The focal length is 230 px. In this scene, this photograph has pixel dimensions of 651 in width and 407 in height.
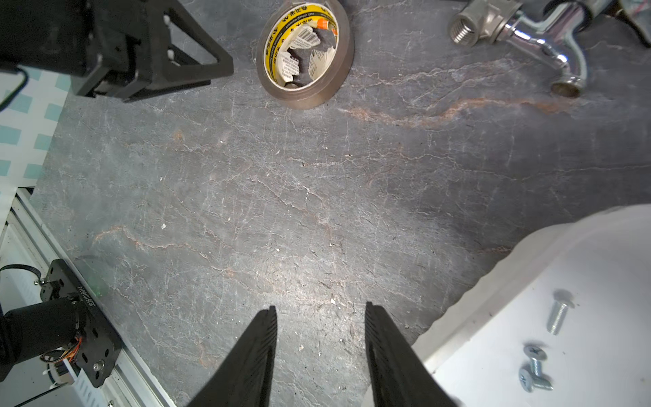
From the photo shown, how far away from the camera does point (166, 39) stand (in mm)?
165

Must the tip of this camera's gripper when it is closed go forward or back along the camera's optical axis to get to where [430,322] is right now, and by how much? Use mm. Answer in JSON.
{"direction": "forward", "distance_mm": 88}

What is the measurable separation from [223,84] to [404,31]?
0.681 feet

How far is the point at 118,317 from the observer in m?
0.309

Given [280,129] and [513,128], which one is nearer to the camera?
[513,128]

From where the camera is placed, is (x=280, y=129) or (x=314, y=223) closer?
(x=314, y=223)

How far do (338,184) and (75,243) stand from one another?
43.0 cm

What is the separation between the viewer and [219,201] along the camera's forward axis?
0.265 m

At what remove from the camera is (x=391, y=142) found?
8.00 inches

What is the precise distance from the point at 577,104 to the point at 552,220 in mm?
79

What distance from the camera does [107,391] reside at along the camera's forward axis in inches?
12.03

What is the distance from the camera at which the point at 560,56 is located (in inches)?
6.01

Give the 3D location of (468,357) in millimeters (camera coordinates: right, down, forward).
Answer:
(110, 111, 169)

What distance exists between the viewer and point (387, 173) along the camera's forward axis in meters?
0.202

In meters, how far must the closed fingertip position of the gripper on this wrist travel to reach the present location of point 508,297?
0.095

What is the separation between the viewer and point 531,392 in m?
0.153

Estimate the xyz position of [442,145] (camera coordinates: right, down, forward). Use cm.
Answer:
(10.1, -4.0, 18.9)

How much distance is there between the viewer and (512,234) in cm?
16.8

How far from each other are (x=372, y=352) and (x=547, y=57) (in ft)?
0.696

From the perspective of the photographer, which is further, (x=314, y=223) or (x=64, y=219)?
(x=64, y=219)

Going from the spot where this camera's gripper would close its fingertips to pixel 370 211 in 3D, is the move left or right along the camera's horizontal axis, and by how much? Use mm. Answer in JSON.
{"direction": "right", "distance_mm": 44}

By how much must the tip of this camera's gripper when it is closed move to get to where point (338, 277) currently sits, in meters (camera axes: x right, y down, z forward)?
(0.016, 0.019, 0.115)

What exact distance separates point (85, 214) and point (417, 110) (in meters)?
0.484

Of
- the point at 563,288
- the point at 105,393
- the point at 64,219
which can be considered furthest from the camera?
the point at 64,219

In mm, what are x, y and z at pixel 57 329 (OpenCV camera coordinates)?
(-343, 162, 297)

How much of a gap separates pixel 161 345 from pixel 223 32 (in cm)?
36.9

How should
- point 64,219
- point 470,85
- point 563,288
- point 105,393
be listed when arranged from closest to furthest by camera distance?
point 563,288, point 470,85, point 105,393, point 64,219
